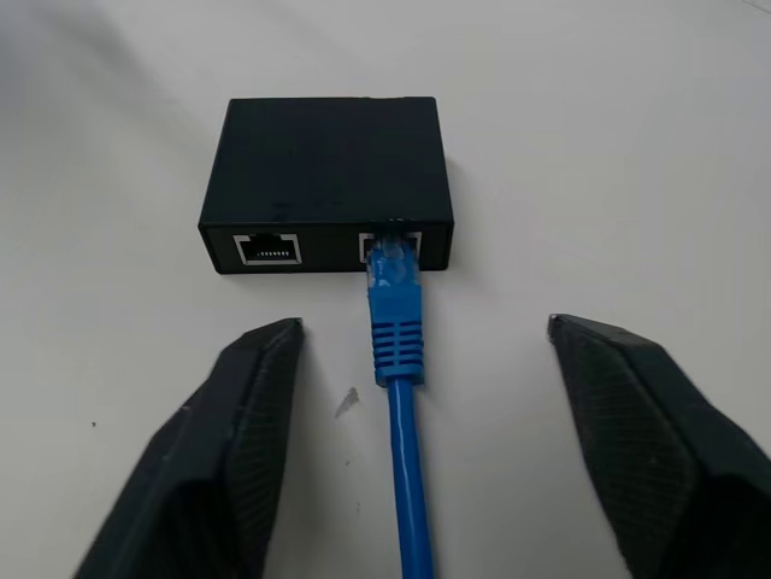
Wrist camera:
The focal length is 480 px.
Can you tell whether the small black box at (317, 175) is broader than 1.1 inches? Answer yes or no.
Yes.
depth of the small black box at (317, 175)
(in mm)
113 millimeters.
